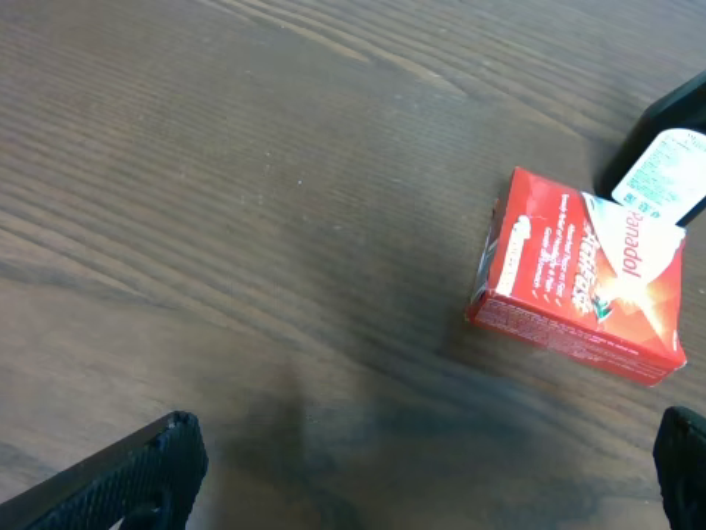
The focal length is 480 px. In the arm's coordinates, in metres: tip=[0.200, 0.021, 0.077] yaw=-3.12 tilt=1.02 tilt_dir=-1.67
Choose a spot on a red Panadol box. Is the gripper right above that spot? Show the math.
Red Panadol box: pixel (583, 280)
Spot straight below the gripper: (365, 489)
Error right in the image ≈ 0.082 m
Error up in the image ≈ 0.077 m
Image right, in the arm's axes = (cos(yaw), sin(yaw)) = (cos(-3.12), sin(-3.12)) = (-1.000, -0.022)
Image up, in the arm's axes = (-sin(yaw), cos(yaw)) = (0.022, -1.000)
Move = error right × image right + error up × image up = 0.082 × (-1.000, -0.022) + 0.077 × (0.022, -1.000) = (-0.080, -0.079) m
Target = tip + move = (0.200, 0.021) + (-0.080, -0.079) = (0.120, -0.058) m
Length of the move = √((-0.080)² + (-0.079)²) = 0.112 m
Lined up (within 0.02 m)? 0.112 ≥ 0.02, so no
